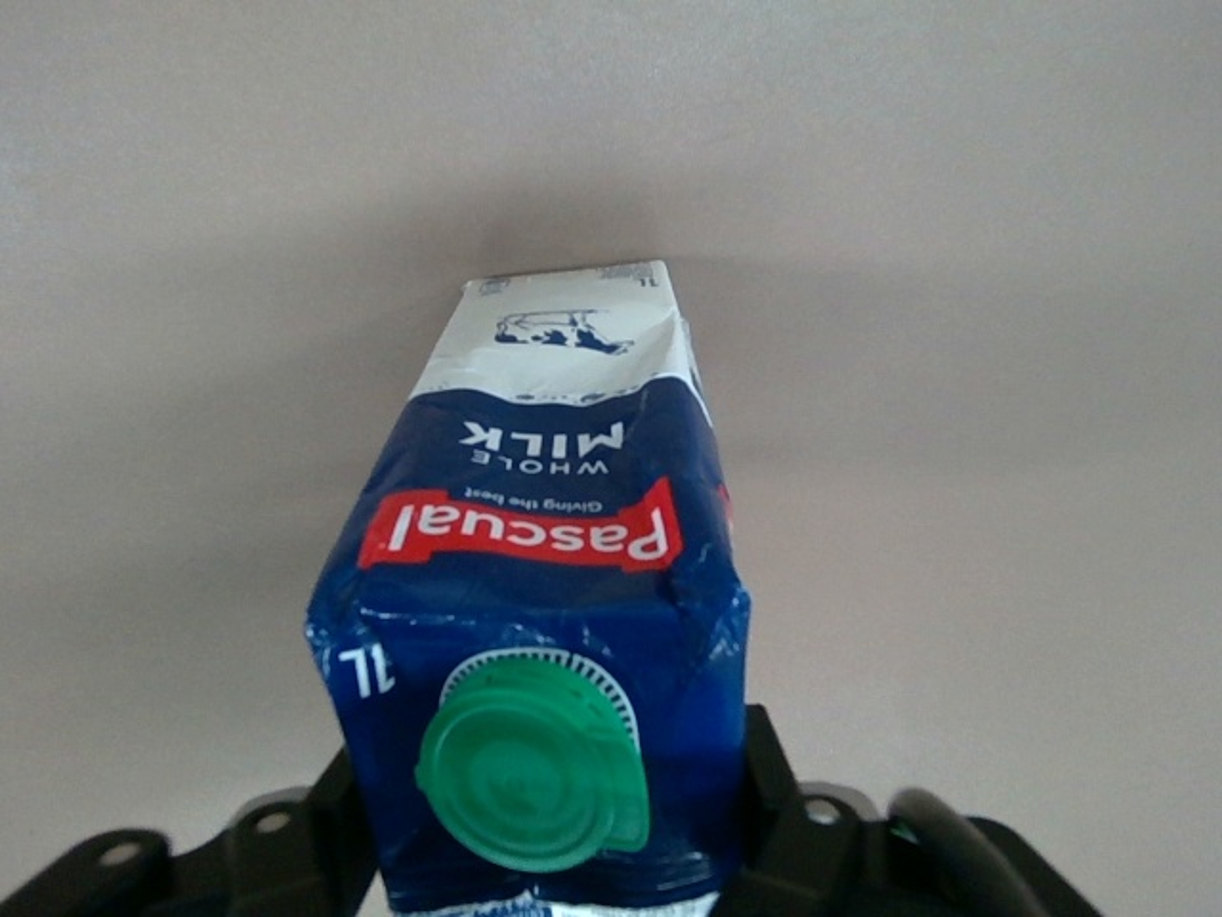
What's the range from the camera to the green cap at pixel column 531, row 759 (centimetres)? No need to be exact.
11 centimetres
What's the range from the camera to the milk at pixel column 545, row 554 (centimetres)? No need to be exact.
12 centimetres
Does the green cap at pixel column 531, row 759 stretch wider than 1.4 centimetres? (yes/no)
yes
